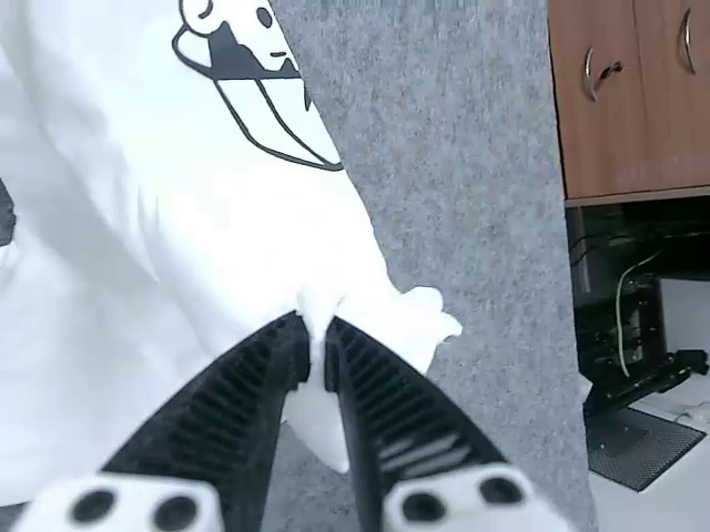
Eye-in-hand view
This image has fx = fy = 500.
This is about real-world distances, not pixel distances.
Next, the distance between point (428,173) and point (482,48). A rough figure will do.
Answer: 10 cm
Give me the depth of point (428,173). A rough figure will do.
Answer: 32 cm
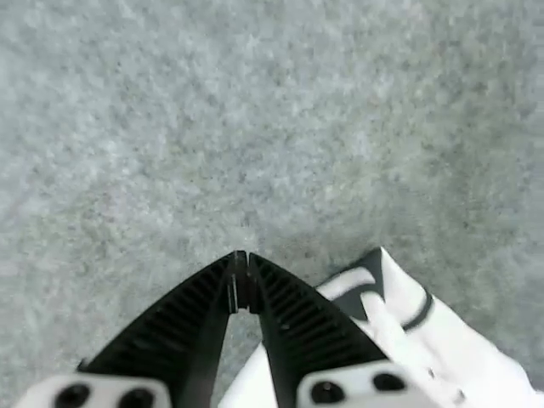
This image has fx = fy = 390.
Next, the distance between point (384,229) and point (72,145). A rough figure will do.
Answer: 12 cm
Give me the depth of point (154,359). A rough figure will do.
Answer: 8 cm
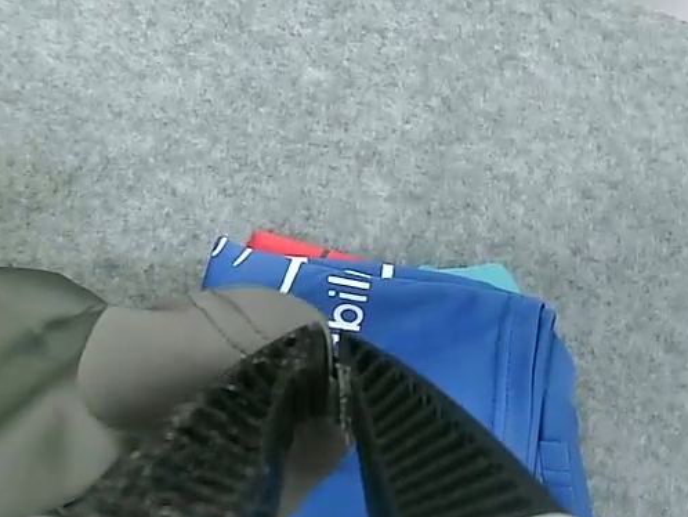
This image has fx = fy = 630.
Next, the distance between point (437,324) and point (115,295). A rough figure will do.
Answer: 16 cm
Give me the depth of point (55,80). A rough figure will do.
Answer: 33 cm
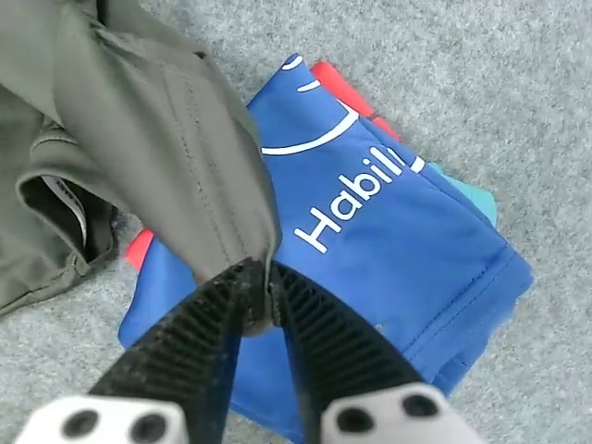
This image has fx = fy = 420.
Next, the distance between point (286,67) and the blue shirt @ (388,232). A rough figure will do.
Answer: 9 cm
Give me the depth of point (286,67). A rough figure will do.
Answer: 20 cm
